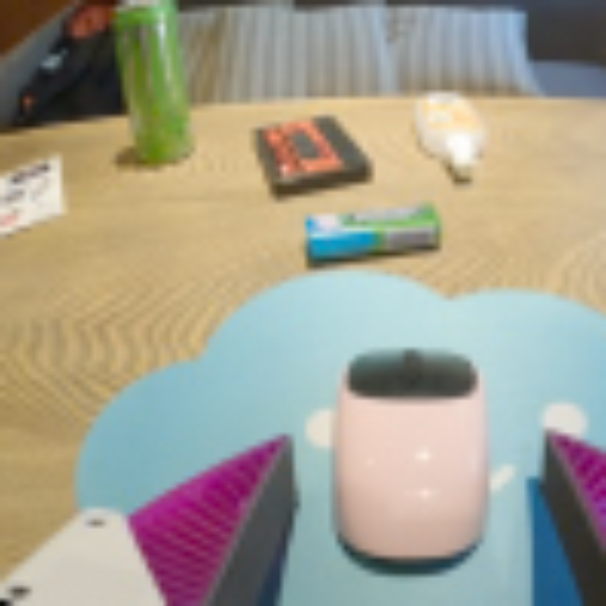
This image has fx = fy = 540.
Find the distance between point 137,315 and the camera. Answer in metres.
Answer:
It's 0.316 metres away.
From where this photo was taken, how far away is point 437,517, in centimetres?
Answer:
That's 16.9 centimetres.
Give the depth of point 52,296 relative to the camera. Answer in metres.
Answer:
Approximately 0.339 metres.
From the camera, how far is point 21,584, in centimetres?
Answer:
Estimated at 8.1 centimetres.
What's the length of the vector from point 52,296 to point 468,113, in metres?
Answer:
Roughly 0.388 metres in a straight line.
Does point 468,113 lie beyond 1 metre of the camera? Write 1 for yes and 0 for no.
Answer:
0
